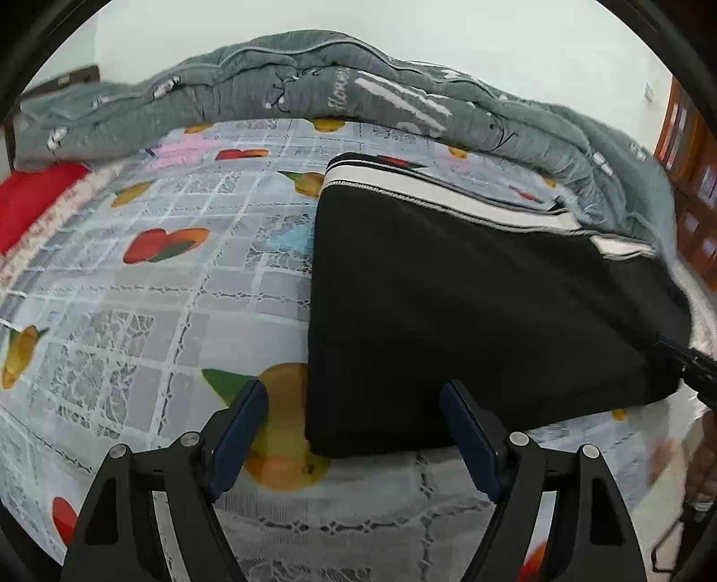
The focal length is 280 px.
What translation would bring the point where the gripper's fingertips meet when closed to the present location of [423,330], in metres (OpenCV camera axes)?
(0.034, -0.025, 0.002)

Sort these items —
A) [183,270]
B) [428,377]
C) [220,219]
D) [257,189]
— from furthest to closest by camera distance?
[257,189], [220,219], [183,270], [428,377]

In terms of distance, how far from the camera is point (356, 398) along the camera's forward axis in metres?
0.112

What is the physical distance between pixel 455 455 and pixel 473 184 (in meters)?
0.391

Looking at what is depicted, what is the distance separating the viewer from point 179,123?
0.364m

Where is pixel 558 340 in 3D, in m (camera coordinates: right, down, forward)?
(0.133, 0.019, 0.143)

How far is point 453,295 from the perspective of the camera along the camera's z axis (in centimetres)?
14.8

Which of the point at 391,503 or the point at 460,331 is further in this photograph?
the point at 460,331

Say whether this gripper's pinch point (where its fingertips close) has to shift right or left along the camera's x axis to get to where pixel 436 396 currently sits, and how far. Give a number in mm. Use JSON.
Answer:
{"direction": "right", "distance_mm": 37}

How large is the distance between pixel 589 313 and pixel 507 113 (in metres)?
0.453

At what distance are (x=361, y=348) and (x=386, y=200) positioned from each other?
120 mm

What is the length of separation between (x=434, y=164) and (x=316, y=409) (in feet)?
1.376

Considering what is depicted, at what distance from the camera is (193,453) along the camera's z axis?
6.2cm

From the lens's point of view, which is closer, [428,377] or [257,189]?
[428,377]

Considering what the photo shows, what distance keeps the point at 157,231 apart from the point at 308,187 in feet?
0.504

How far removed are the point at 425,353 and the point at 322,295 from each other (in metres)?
0.058

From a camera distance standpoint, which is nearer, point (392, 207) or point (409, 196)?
point (392, 207)

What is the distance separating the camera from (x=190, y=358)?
12.3 centimetres

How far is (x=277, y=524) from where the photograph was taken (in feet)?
0.272

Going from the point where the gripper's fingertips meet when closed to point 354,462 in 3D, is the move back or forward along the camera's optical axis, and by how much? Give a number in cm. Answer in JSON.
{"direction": "back", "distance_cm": 2.6}

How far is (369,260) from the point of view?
15.3 cm

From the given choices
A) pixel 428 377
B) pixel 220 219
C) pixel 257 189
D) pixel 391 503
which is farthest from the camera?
pixel 257 189

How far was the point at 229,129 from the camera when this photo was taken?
0.371 m

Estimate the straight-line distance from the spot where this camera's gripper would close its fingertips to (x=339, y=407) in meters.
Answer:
0.023

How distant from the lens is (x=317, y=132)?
0.388m

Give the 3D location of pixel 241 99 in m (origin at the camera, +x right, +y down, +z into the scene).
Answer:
(-0.214, -0.401, 0.378)

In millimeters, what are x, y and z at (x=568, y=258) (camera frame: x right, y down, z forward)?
(198, -48, 195)
